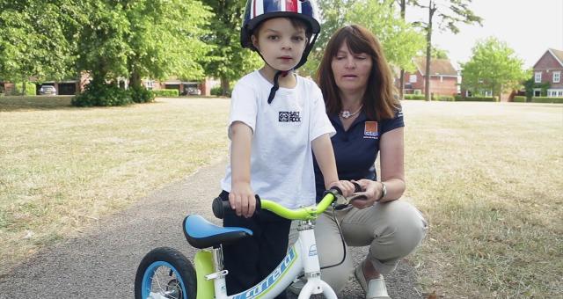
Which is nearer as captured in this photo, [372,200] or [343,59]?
[372,200]

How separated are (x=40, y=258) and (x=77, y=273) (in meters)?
0.48

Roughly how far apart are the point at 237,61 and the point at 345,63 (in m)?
37.0

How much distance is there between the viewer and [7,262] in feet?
11.8

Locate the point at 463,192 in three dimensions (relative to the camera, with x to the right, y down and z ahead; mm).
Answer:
(2301, 541, 5918)

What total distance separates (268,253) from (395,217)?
2.81 feet

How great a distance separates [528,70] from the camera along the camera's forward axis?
220 feet

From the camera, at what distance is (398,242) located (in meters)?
2.81

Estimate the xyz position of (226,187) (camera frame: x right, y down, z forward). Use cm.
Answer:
(-28, 20, 239)

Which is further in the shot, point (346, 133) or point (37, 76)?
point (37, 76)

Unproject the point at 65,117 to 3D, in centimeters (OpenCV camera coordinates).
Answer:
(-784, -117, 1695)

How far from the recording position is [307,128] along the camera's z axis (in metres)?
2.29

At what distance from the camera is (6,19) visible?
17812 millimetres

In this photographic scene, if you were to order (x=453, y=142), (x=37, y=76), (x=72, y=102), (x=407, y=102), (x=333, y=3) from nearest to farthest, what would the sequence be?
(x=453, y=142)
(x=37, y=76)
(x=72, y=102)
(x=407, y=102)
(x=333, y=3)

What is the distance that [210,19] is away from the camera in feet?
123

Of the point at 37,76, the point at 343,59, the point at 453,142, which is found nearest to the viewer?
the point at 343,59

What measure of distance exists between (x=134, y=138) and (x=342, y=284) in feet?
30.1

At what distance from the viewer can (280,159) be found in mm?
2271

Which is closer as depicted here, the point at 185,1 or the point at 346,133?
the point at 346,133

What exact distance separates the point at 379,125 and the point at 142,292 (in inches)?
69.6

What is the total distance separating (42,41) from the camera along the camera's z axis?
19.4m

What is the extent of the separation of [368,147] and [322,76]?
587mm

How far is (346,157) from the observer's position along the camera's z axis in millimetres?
3008
